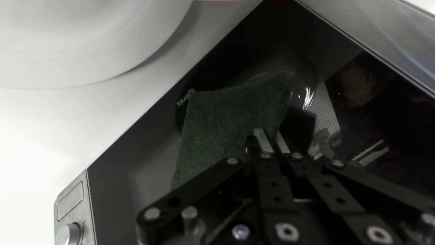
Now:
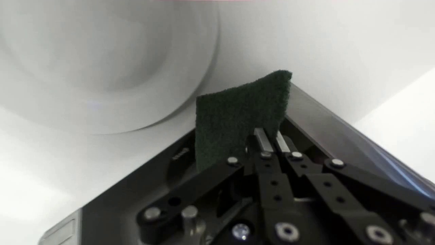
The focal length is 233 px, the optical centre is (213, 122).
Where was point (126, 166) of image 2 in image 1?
[125, 119]
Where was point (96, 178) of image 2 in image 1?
[93, 136]
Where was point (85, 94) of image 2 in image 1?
[31, 30]
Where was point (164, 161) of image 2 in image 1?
[168, 108]
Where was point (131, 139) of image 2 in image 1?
[121, 85]
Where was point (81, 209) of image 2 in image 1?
[86, 170]
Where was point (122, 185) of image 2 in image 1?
[124, 141]
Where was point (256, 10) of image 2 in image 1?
out of view
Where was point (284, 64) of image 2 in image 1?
out of view
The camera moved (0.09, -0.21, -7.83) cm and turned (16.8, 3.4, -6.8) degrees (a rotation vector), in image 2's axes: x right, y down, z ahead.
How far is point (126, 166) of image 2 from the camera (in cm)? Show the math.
Match in image 1: (125, 119)
Lens distortion: small
Corrected for the turn = (125, 119) rotated by (-16.8, -3.4, 6.8) degrees = (102, 178)
Disparity in x = 102 - 126 = -24 px
Pixels from centre = 102 - 213 = -111 px
Depth = (focal length · move right - pixels from centre · move ahead) / disparity = (233 · 0.09 - (-111) · (-7.83)) / (-24) = (20.97 - 869.13) / (-24) = -848.16 / (-24) = 35.3 cm
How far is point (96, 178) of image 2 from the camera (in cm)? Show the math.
Match in image 1: (93, 136)
Lens distortion: small
Corrected for the turn = (93, 136) rotated by (-16.8, -3.4, 6.8) degrees = (62, 192)
Disparity in x = 62 - 96 = -34 px
Pixels from centre = 62 - 213 = -151 px
Depth = (focal length · move right - pixels from centre · move ahead) / disparity = (233 · 0.09 - (-151) · (-7.83)) / (-34) = (20.97 - 1182.33) / (-34) = -1161.36 / (-34) = 34.2 cm
